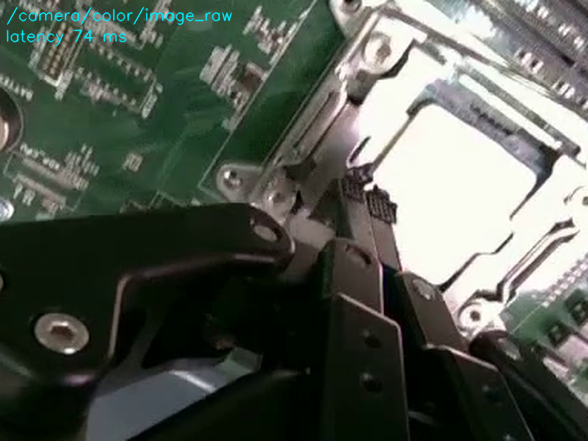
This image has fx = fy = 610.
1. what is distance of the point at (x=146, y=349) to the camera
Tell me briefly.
10.0 cm.
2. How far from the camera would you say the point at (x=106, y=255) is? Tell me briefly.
8.9 cm from the camera.
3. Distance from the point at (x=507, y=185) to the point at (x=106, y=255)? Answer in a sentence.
It comes to 11.1 cm.
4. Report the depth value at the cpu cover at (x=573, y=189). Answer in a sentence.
It's roughly 16.1 cm from the lens.
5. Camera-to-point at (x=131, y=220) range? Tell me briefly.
About 10.0 cm from the camera.
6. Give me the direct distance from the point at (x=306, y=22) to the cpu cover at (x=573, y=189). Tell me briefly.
8.3 cm
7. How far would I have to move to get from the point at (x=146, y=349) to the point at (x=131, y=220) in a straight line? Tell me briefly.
About 2.1 cm apart.
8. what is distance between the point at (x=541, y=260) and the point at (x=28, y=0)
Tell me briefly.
Somewhere around 15.2 cm.
